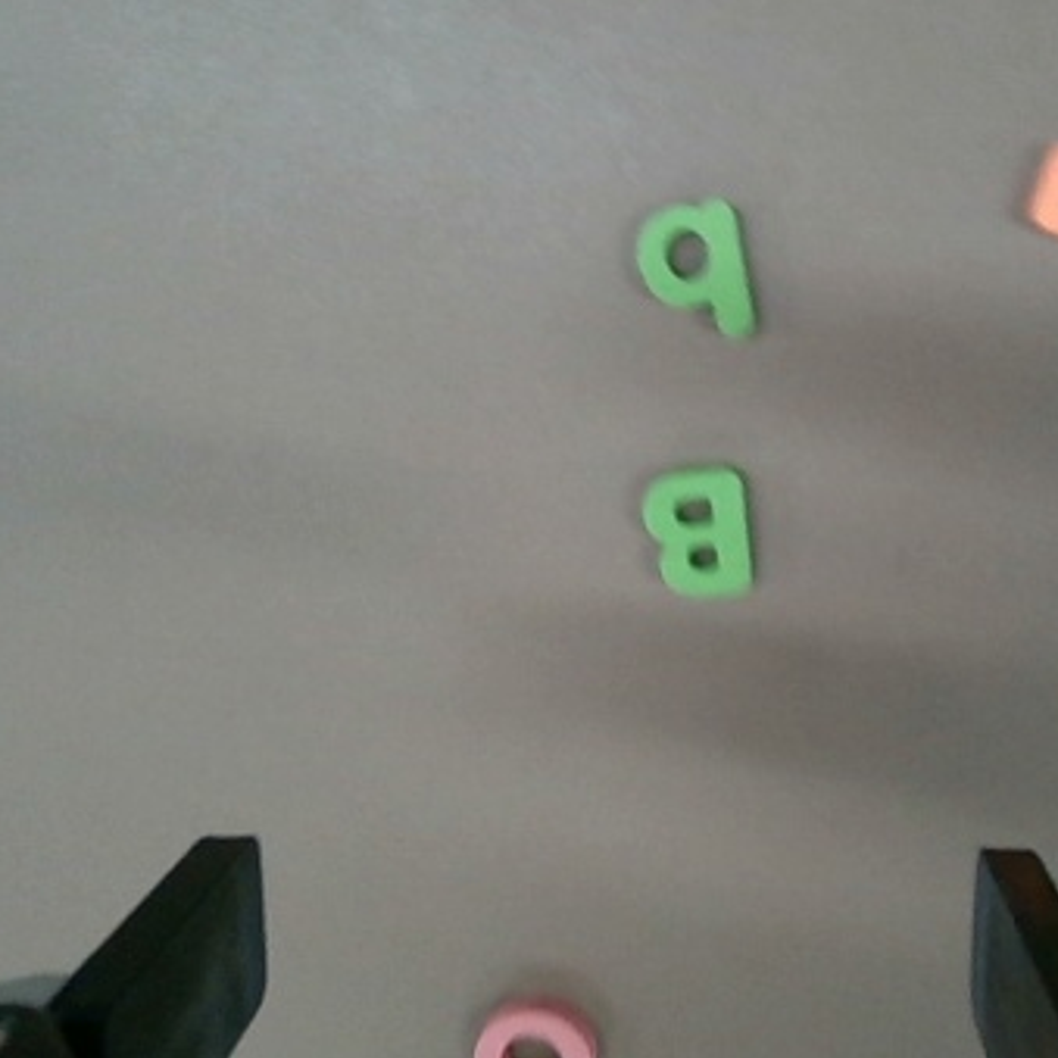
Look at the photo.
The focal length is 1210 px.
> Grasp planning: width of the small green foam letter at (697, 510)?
2.3 centimetres
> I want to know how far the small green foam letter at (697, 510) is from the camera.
30.4 centimetres
